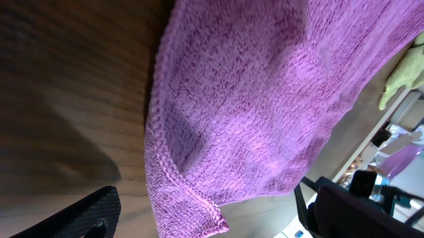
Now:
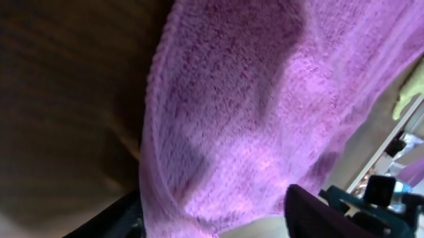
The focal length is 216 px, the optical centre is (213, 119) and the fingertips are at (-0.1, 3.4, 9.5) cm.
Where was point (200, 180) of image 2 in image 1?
[197, 156]
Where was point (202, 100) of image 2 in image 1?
[201, 81]
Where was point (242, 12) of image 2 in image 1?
[239, 1]
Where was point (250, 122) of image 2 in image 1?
[244, 104]
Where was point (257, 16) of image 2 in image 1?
[252, 5]
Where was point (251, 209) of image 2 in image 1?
[243, 188]
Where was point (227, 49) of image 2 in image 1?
[225, 34]
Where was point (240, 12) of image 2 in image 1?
[238, 1]
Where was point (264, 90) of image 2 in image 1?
[257, 74]
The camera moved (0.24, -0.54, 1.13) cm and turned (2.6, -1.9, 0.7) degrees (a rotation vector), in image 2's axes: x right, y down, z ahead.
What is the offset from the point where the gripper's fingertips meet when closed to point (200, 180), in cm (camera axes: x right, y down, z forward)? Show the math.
In image 1: (197, 156)
Lens distortion: small
With the camera's turn undone = (197, 156) rotated by (-2.6, 1.9, -0.7) degrees = (205, 166)
Disparity in y = 166 − 180 = -14 px
Pixels from centre = 166 − 119 = 47 px
Depth = (focal length × move down − pixels from centre × move ahead) / disparity = (216 × (-0.54) − 47 × 1.13) / (-14) = (-116.64 − 53.11) / (-14) = -169.75 / (-14) = 12.1 cm
Right of the camera = (x − centre x) × depth / focal length = (200 − 213) × 12.1 / 216 = -0.7 cm
Down from the camera = (y − centre y) × depth / focal length = (180 − 119) × 12.1 / 216 = 3.4 cm
Offset = (right, down, depth) − fingertips = (-0.7, 3.4, 12.1) − (-0.1, 3.4, 9.5) = (-0.6, 0.0, 2.6) cm
Between the fingers? no
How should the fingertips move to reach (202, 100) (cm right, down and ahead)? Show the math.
In image 1: (201, 81)
Lens distortion: small
With the camera's turn undone = (201, 81) rotated by (-2.6, 1.9, -0.7) degrees = (208, 91)
Disparity in y = 91 − 100 = -9 px, too small to triangulate
Estimated depth ≈ 8.9 cm
Right of the camera = (x − centre x) × depth / focal length = (202 − 213) × 8.9 / 216 = -0.5 cm
Down from the camera = (y − centre y) × depth / focal length = (100 − 119) × 8.9 / 216 = -0.8 cm
Offset = (right, down, depth) − fingertips = (-0.5, -0.8, 8.9) − (-0.1, 3.4, 9.5) = (-0.4, -4.2, -0.6) cm
Between the fingers? no
